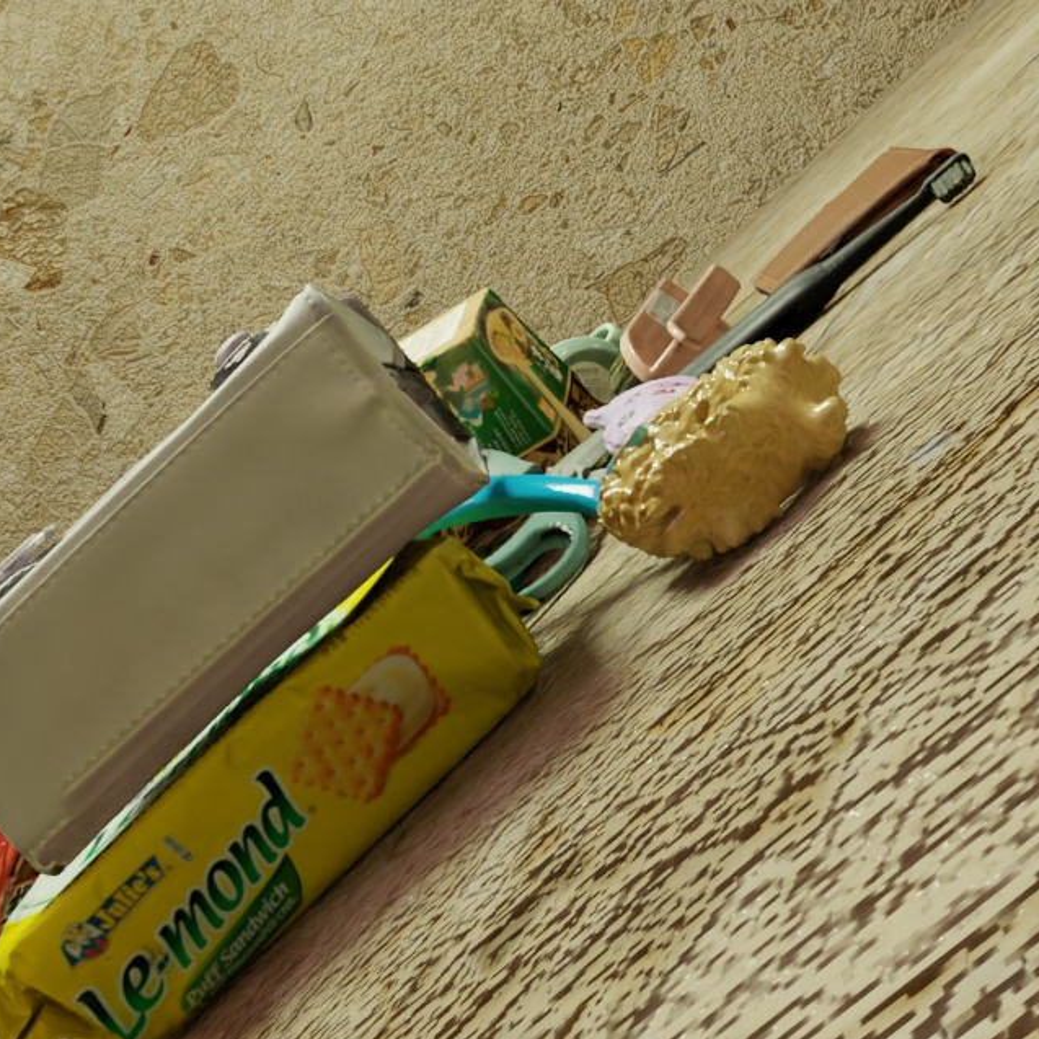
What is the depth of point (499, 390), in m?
0.779
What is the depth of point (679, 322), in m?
0.892
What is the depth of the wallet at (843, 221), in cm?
85.4
